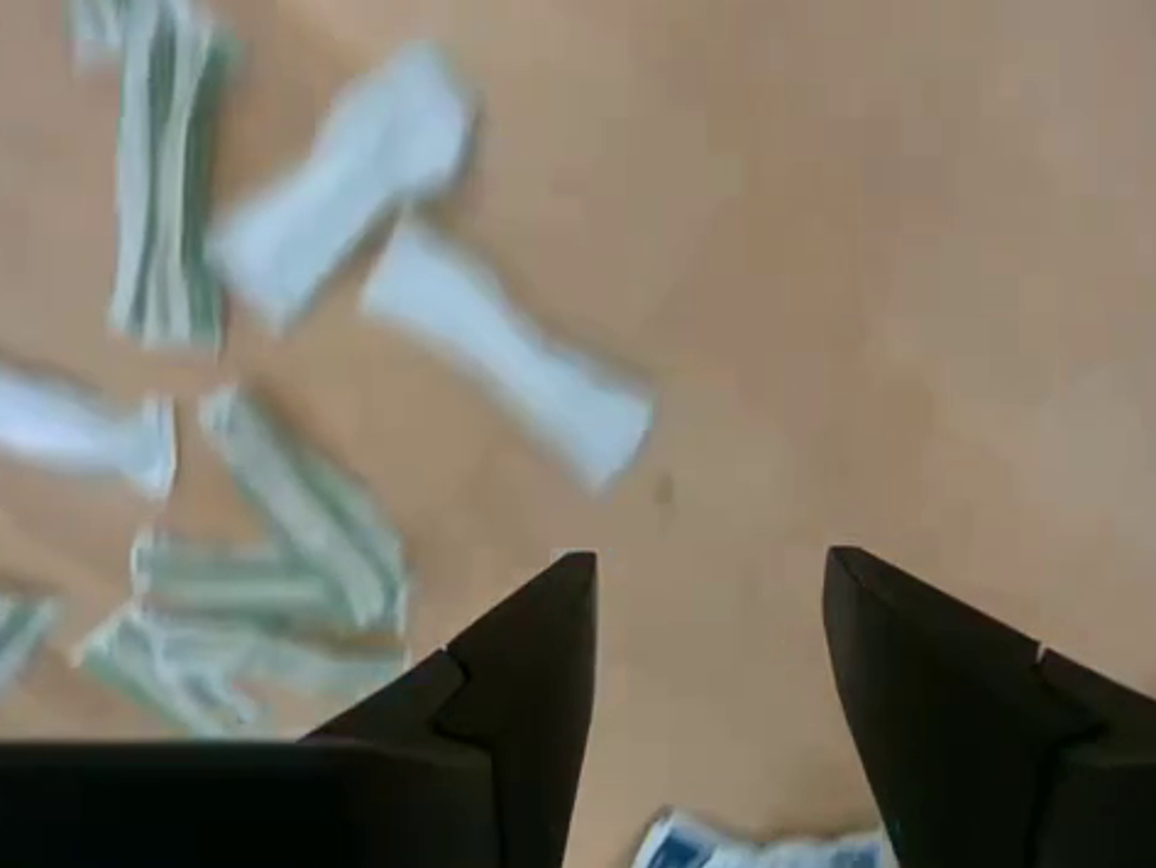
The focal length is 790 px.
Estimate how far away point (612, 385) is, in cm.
22.5
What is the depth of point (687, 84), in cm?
19.3
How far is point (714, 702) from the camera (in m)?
0.270
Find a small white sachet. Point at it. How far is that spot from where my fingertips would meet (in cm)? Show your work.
Where the fingertips would meet: pixel (706, 581), depth ≈ 10.9 cm
Small white sachet: pixel (436, 294), depth ≈ 21.7 cm
Ahead = object depth − fingertip depth = 21.7 − 10.9 = 10.8 cm
Right of the fingertips ≈ -6.4 cm
Down from the fingertips ≈ -6.0 cm
Distance = √(ahead² + right² + down²) = √(10.8² + (-6.4)² + (-6.0)²) = 13.9 cm
